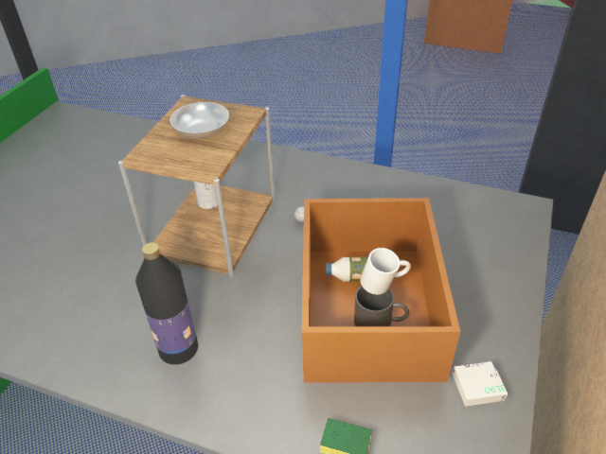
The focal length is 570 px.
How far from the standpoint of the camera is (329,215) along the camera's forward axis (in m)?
1.402

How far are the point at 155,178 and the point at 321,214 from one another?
61.2cm

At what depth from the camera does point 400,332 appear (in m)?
1.085

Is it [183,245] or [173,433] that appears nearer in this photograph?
[173,433]

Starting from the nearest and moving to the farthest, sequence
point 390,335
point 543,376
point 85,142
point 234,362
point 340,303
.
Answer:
1. point 390,335
2. point 234,362
3. point 340,303
4. point 543,376
5. point 85,142

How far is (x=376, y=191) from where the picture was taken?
1671 millimetres

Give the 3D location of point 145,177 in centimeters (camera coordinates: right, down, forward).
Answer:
(-48.1, -15.2, 174.8)

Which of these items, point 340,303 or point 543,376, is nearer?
point 340,303

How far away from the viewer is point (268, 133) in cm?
149.6

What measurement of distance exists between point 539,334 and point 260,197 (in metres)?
0.809

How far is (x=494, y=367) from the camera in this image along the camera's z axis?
1.190m

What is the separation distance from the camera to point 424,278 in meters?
1.369

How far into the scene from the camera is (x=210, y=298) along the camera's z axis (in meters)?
1.382

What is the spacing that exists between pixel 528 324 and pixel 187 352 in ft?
2.511

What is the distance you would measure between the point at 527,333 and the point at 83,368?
98.3cm

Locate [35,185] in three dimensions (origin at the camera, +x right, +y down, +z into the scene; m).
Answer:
(-0.807, -0.124, 1.729)

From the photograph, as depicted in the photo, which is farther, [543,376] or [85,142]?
[85,142]

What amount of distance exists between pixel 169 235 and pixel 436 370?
2.538ft

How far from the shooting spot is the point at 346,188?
168.4 centimetres

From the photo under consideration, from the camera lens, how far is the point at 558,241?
2719 millimetres

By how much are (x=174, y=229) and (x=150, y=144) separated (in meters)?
0.285

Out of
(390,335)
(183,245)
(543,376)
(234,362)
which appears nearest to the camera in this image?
(390,335)

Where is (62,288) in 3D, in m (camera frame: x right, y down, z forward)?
(-0.596, 0.151, 1.418)
